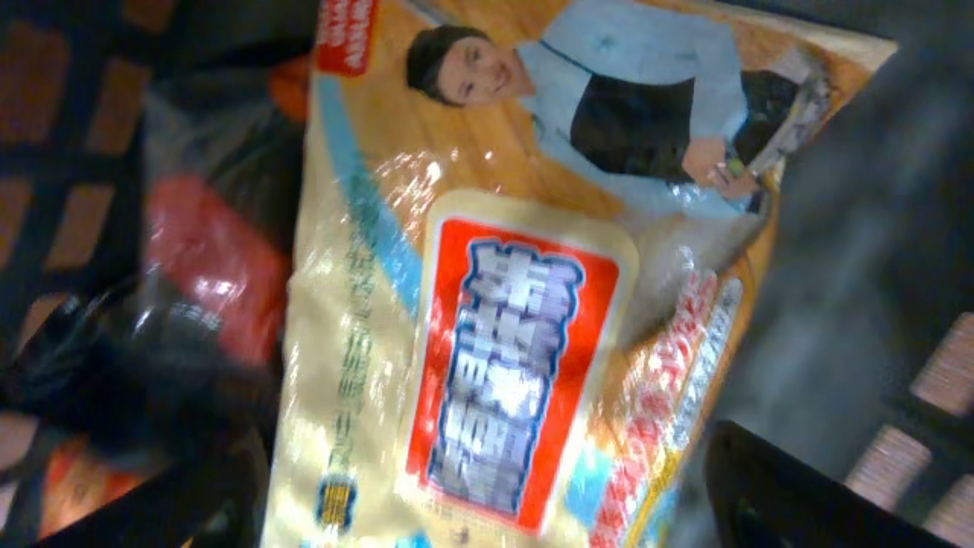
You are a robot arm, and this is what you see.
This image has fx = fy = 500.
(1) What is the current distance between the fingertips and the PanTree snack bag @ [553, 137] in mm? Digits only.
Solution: 65
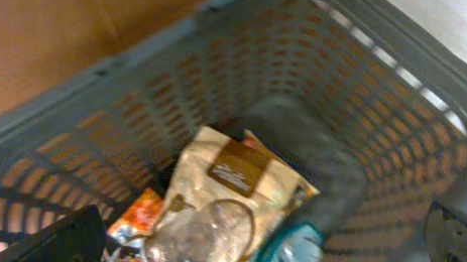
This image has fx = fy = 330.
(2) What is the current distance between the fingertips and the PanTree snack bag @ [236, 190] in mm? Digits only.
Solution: 343
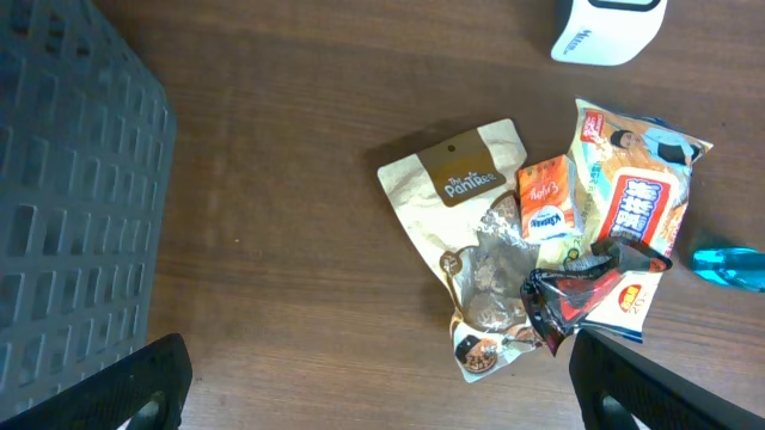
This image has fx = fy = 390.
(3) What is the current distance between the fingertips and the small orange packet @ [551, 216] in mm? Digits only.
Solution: 300
